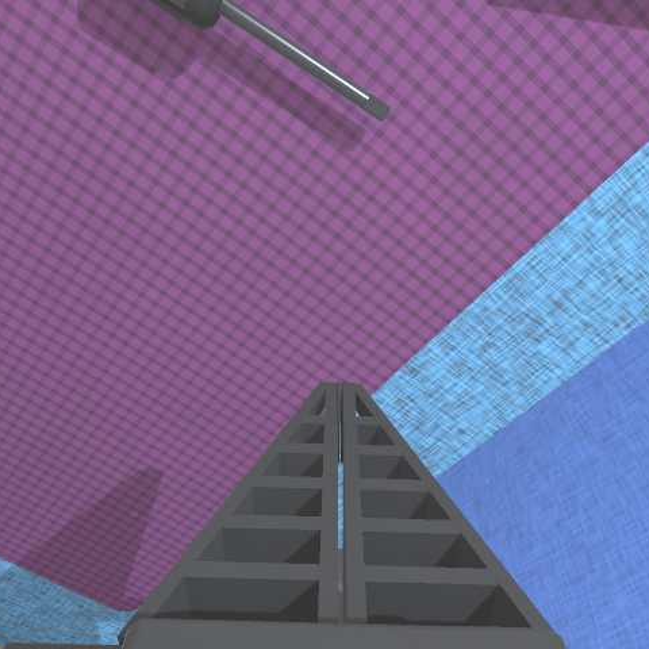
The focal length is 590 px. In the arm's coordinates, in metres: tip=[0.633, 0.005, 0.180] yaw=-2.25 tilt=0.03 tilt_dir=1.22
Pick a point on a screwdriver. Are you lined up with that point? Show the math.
Screwdriver: pixel (276, 41)
Where the gripper would land: (348, 228)
Gap right in the picture ≈ -0.031 m
Gap up in the picture ≈ 0.081 m
Picture right, in the arm's axes = (cos(yaw), sin(yaw)) = (cos(-2.25), sin(-2.25)) = (-0.628, -0.778)
Picture up, in the arm's axes = (-sin(yaw), cos(yaw)) = (0.778, -0.628)
Move = gap right * picture right + gap up * picture up = -0.031 * (-0.628, -0.778) + 0.081 * (0.778, -0.628) = (0.082, -0.027) m
New position = tip + move = (0.633, 0.005) + (0.082, -0.027) = (0.715, -0.022) m
Distance to move = sqrt(0.082^2 + (-0.027)^2) = 0.086 m
Lined up (within 0.02 m)? 0.086 >= 0.02, so no
